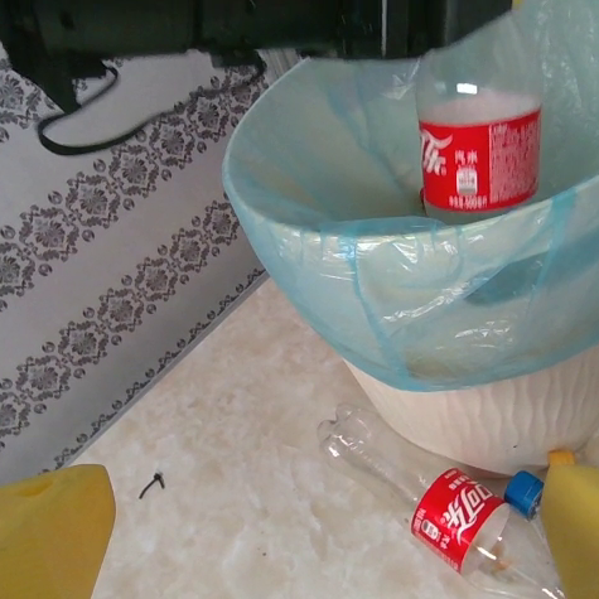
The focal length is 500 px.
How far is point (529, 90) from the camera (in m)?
0.23
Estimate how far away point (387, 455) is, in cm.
45.5
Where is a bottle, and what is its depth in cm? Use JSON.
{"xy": [455, 516], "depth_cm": 35.0}
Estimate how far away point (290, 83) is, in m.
0.36
